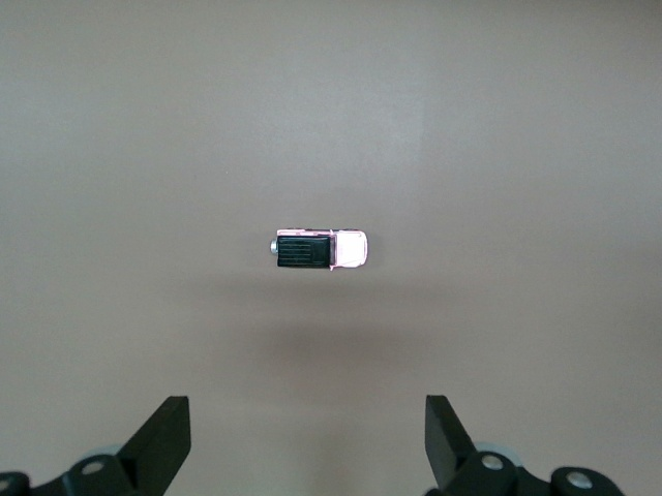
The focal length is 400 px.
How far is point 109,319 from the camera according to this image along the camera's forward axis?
608mm

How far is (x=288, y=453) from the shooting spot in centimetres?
63.0

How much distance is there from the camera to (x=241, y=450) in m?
0.63

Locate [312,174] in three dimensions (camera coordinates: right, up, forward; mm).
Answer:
(-30, 111, 567)

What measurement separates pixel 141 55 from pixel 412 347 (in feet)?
1.86

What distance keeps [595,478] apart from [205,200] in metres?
0.56

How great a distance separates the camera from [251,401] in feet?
2.03

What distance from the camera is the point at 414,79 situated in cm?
54.3

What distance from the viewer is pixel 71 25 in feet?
1.80

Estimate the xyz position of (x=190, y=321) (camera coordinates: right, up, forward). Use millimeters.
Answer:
(-217, -105, 604)

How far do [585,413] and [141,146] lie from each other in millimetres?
771

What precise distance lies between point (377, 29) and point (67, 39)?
42.7cm

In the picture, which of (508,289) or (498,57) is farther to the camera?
(508,289)

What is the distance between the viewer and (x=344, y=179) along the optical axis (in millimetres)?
567

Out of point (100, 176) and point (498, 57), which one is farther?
point (100, 176)

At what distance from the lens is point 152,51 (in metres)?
0.55

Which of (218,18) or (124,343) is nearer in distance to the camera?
(218,18)

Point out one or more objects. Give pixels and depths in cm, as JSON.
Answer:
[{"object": "jeep", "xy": [321, 249], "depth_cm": 53.3}]
